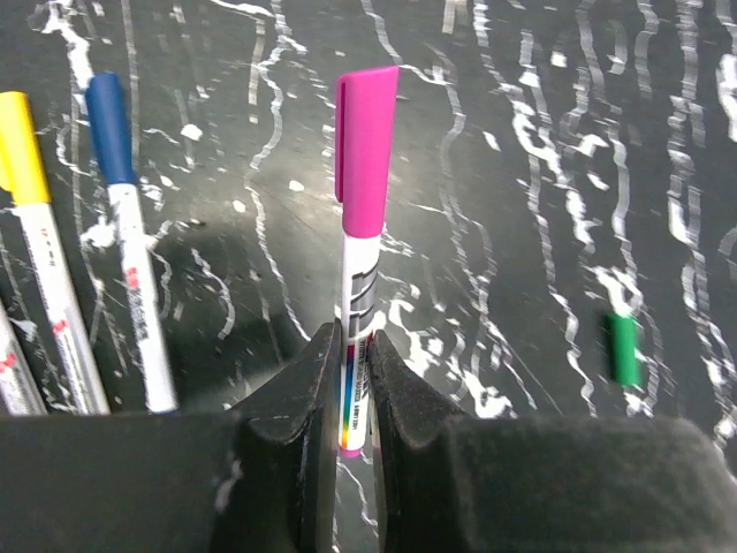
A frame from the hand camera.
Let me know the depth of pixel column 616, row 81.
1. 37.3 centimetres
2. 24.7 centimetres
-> 2. 24.7 centimetres
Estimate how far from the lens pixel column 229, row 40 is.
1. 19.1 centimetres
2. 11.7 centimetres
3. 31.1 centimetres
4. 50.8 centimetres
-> 1. 19.1 centimetres
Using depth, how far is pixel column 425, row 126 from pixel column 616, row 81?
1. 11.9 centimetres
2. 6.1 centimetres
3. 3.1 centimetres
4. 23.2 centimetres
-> 1. 11.9 centimetres
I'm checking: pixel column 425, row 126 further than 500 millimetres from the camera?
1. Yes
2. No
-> 2. No
